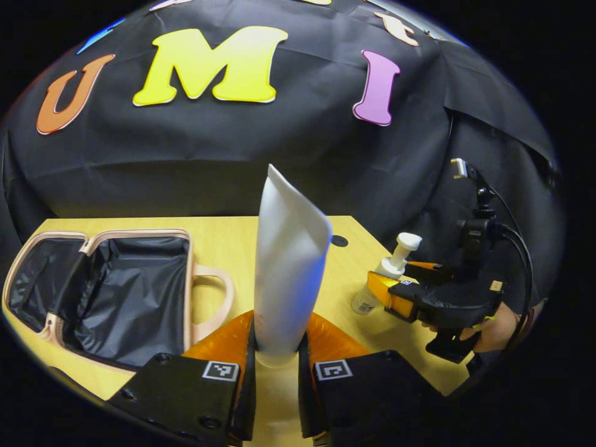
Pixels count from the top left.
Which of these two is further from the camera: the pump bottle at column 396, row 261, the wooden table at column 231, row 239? the wooden table
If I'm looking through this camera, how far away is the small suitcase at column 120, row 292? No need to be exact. 22 cm
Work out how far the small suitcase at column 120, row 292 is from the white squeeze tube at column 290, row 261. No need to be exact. 35 cm
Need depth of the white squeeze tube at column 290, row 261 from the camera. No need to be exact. 8 cm
